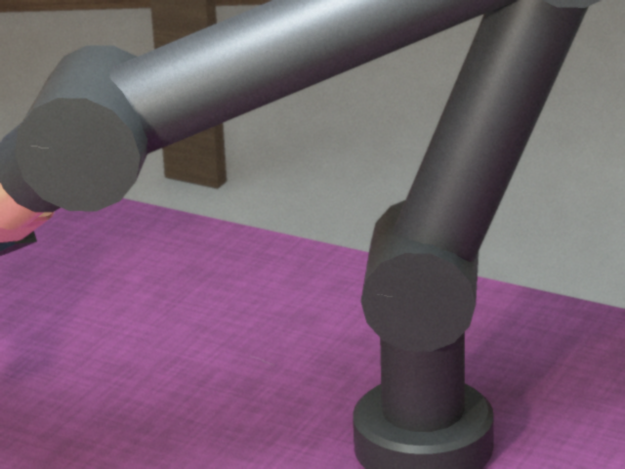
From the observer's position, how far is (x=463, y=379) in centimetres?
132.1

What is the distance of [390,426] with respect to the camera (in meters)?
1.32

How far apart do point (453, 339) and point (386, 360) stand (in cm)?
6.3

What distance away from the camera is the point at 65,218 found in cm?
170.5

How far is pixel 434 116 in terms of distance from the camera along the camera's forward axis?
12.876 ft

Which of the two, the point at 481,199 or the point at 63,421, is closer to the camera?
the point at 481,199

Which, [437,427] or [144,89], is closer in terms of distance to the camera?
[144,89]

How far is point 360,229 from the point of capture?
11.445 feet

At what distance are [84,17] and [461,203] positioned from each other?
11.105 ft

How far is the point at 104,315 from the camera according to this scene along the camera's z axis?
5.073 ft

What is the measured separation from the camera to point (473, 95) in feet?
3.94

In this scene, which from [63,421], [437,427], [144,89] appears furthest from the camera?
[63,421]

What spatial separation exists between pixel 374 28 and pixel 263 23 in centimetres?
6.7

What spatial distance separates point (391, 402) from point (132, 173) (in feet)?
0.96

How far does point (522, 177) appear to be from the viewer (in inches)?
143.93

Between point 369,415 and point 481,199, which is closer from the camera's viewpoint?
point 481,199

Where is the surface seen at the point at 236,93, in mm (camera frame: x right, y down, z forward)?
(-46, -85, 1141)

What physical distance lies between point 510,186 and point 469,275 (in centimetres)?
239.5

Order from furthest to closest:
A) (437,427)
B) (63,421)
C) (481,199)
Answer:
(63,421), (437,427), (481,199)

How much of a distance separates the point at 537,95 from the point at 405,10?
11.5 cm

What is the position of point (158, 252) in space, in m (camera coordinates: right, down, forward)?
(-0.133, 0.016, 1.640)

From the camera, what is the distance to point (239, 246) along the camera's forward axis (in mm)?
1644

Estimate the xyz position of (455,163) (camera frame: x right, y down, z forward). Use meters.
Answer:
(0.092, -0.046, 1.218)
